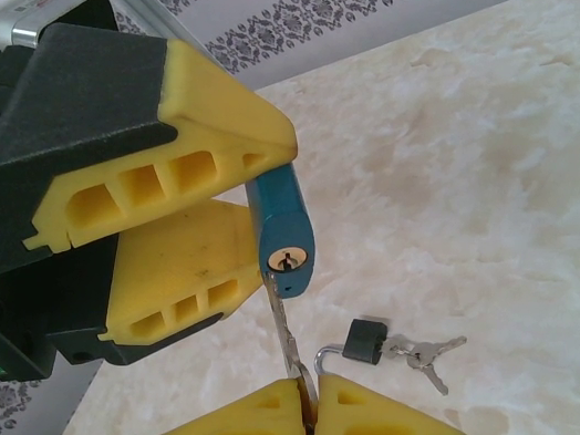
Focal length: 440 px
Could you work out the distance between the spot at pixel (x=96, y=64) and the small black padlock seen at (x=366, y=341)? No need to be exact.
28 cm
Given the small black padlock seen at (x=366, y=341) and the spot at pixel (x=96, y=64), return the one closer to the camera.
The spot at pixel (x=96, y=64)
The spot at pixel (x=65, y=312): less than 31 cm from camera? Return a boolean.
True
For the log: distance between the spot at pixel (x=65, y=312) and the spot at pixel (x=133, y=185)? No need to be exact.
5 cm
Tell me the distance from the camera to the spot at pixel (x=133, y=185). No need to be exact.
10 cm
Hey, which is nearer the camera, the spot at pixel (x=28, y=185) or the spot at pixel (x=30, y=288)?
The spot at pixel (x=28, y=185)
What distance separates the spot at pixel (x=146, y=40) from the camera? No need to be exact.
11 cm
